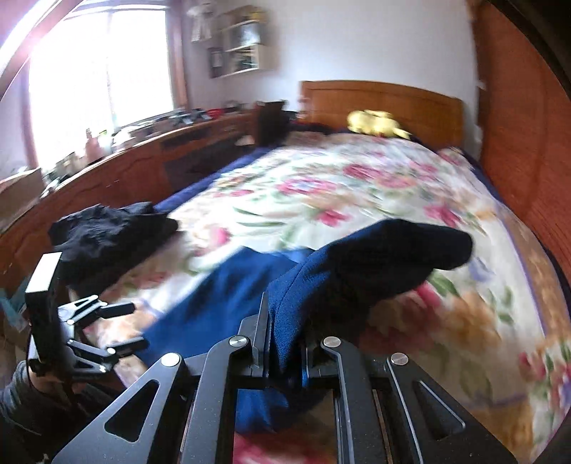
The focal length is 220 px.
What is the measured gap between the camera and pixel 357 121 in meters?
1.462

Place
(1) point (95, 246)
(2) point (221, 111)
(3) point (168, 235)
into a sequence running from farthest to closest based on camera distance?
(2) point (221, 111) → (3) point (168, 235) → (1) point (95, 246)

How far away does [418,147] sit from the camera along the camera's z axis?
1.332m

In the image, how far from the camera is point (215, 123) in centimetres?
155.1

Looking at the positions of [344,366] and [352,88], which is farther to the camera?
[352,88]

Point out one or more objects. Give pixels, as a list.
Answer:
- garment (357, 271)
- long wooden desk (125, 168)

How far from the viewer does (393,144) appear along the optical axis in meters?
1.363

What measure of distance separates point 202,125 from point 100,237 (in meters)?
1.307

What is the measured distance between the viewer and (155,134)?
4.409 ft

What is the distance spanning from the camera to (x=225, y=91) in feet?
5.997

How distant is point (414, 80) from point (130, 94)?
2199 mm

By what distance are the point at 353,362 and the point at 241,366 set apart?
4.0 cm

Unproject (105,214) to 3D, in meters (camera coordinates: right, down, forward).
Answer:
(-0.577, -0.096, 0.548)

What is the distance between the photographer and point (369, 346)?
12.22 inches

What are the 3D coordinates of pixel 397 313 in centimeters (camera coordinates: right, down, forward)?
(20.9, 12.7, 35.5)

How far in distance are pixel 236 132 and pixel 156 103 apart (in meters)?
0.769

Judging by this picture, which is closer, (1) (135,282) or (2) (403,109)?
(1) (135,282)

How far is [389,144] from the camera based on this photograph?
136.8 centimetres
